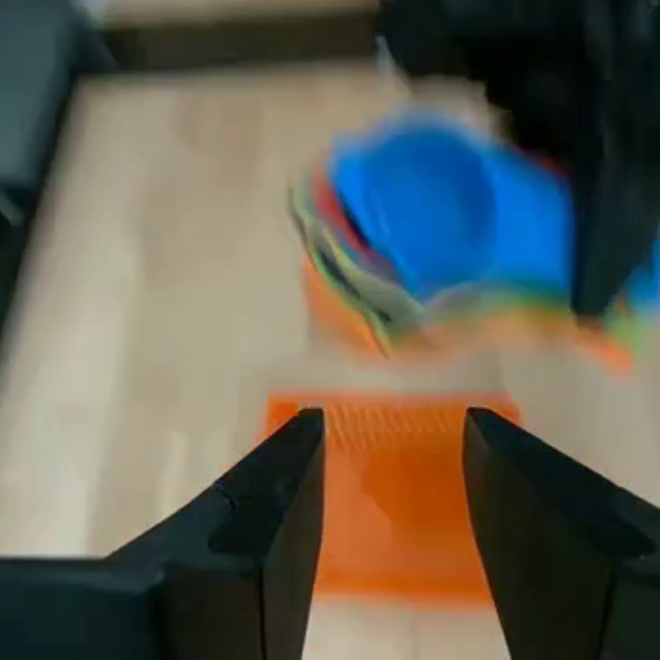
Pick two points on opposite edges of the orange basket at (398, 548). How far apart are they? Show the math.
Actual span ≈ 12.0 cm
Opposite edges: (390, 396), (390, 598)
Apparent span = 598 - 396 = 202 px
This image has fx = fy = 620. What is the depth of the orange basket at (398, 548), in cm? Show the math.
Depth = focal length * actual span / apparent span = 620 * 12.0 / 202 = 36.8 cm
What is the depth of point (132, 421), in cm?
44.2
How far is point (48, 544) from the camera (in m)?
0.406
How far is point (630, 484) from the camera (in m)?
0.386
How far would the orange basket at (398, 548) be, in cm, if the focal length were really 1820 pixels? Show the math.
Depth = focal length * actual span / apparent span = 1820 * 12.0 / 202 = 108.1 cm
